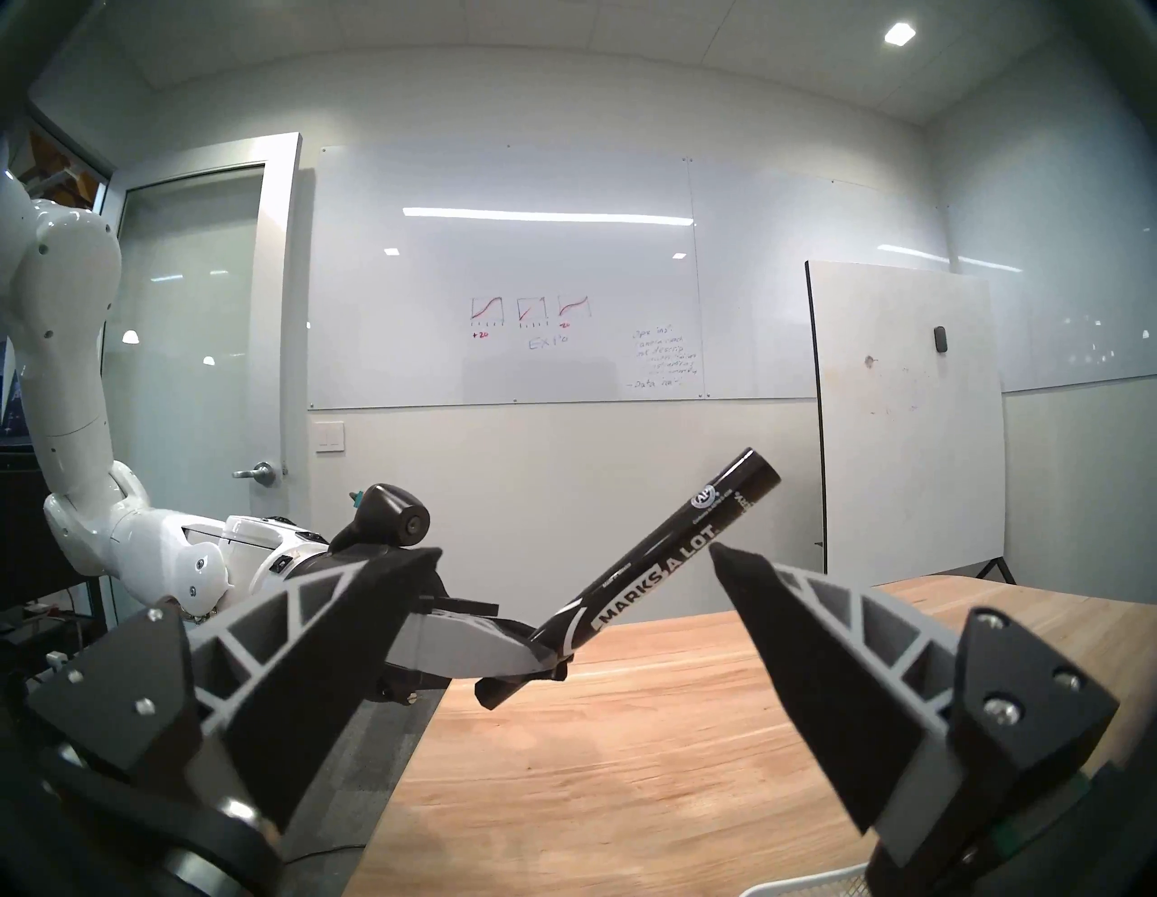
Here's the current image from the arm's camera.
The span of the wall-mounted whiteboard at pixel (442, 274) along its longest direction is 1.75 meters.
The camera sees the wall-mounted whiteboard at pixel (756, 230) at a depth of 2.10 meters.
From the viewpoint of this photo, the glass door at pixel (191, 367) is 1.70 meters away.
